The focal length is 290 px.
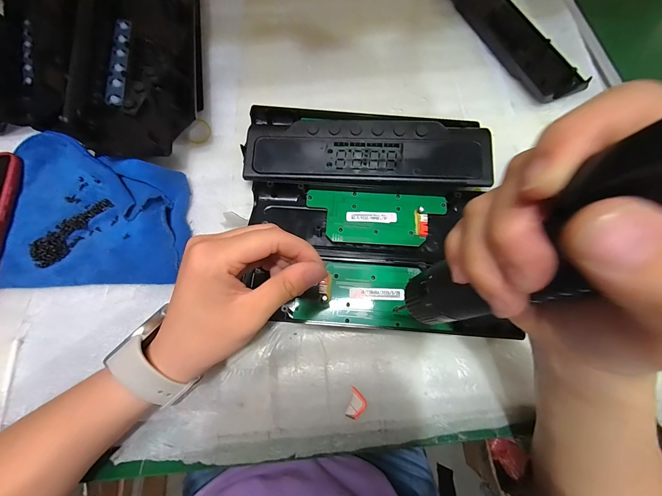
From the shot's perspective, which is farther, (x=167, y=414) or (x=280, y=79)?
(x=280, y=79)

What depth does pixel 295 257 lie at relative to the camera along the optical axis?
194 millimetres

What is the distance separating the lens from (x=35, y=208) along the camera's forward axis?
0.299m

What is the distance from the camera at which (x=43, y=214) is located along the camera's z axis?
0.971 feet

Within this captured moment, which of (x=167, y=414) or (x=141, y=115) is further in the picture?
(x=141, y=115)

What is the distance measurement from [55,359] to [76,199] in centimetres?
16.0

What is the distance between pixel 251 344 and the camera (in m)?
0.257

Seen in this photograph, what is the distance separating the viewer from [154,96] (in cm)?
30.2

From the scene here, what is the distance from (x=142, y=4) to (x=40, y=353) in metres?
0.398

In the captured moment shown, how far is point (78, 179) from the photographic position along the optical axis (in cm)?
31.3

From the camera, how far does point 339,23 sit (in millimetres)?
389

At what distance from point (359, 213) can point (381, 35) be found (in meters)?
0.272

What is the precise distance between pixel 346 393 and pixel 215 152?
0.283 metres

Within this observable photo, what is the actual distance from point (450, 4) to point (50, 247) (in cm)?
55.6

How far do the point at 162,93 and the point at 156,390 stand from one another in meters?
0.288

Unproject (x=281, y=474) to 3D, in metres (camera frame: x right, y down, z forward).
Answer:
(-0.055, 0.251, 0.321)

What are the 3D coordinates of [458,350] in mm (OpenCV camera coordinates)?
(112, 90, 255)

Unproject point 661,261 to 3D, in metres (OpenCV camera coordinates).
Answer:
(0.071, 0.003, 0.062)

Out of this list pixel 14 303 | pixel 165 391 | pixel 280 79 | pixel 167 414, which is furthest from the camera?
pixel 280 79

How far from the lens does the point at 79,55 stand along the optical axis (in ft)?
0.887

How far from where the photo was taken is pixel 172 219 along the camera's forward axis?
292mm

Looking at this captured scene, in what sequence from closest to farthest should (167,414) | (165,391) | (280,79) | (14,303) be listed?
(165,391), (167,414), (14,303), (280,79)
